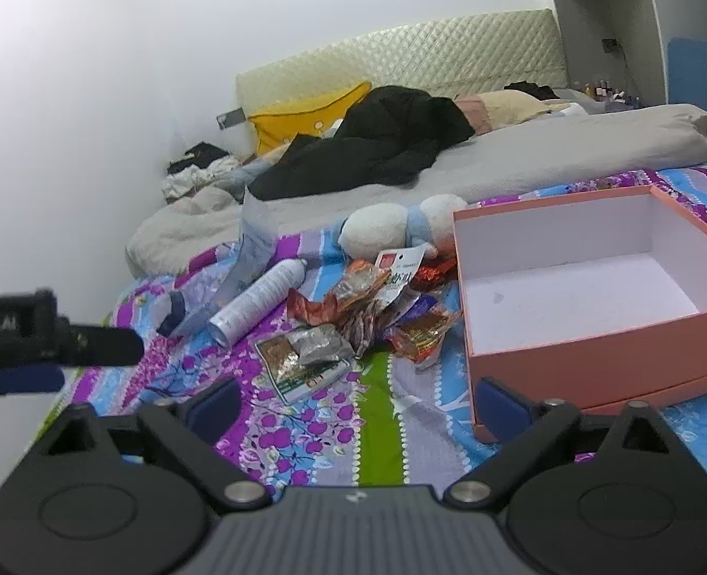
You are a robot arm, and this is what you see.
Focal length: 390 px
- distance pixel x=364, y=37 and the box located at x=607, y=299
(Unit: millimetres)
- It comes to 1860 mm.
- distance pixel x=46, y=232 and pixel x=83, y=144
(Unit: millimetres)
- It comes to 456 mm.
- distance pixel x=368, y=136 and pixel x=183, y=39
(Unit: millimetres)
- It comes to 1657 mm.
